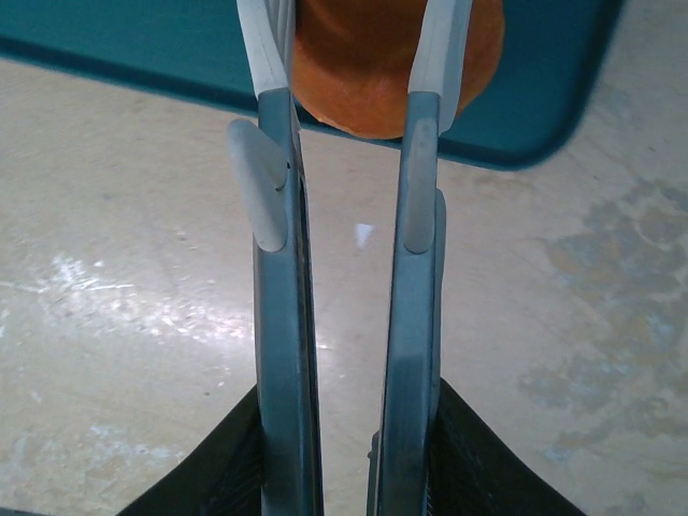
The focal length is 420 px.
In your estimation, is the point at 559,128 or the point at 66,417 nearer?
the point at 559,128

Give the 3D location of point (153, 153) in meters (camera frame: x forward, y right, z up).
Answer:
(0.215, -0.098, 0.052)

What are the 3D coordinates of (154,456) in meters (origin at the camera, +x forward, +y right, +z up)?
(0.263, -0.120, -0.127)

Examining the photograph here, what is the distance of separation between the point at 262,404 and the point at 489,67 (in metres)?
0.133

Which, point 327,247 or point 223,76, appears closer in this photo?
point 223,76

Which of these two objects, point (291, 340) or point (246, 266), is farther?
point (246, 266)

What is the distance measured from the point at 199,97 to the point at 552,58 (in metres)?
0.171

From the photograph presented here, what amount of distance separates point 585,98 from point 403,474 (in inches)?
7.97

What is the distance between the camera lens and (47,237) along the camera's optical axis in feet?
0.737

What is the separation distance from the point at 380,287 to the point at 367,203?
48 millimetres

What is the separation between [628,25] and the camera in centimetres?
20.4

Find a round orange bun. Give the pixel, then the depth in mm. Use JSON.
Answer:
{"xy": [355, 75], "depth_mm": 129}

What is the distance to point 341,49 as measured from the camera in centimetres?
12.6

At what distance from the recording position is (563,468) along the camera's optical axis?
27.4 cm

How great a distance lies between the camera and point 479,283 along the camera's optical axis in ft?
0.781

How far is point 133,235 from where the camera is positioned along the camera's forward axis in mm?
226

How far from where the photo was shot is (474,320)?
24.4 cm

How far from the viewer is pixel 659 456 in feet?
0.897
